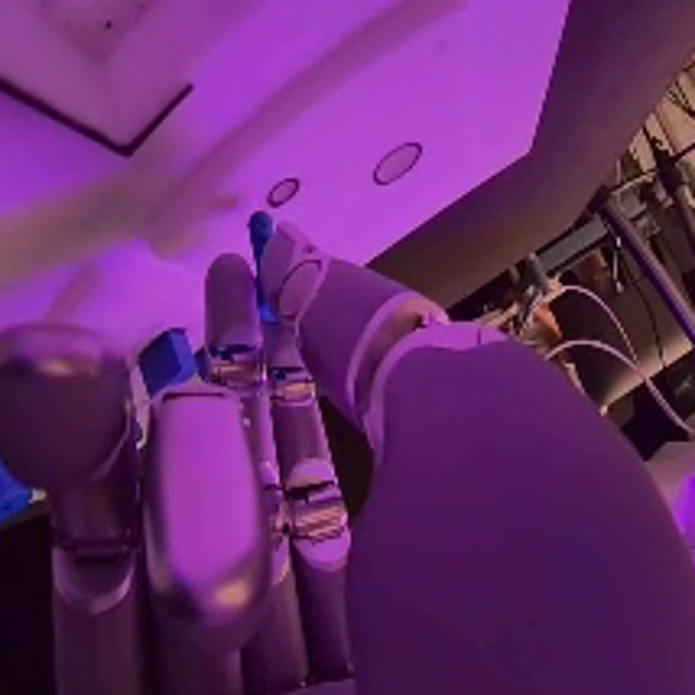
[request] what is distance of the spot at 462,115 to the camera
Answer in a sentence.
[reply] It's 175 mm away.
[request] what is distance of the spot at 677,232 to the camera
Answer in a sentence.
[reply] It's 641 mm away.
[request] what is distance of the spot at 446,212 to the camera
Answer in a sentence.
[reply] It's 288 mm away.
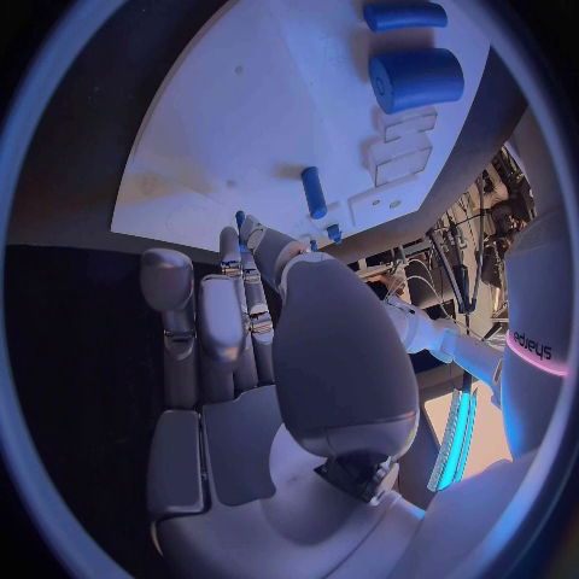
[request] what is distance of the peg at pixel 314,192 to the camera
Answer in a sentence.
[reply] It's 130 mm away.
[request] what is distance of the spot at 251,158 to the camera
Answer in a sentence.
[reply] It's 121 mm away.
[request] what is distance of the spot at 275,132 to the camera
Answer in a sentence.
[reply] It's 103 mm away.
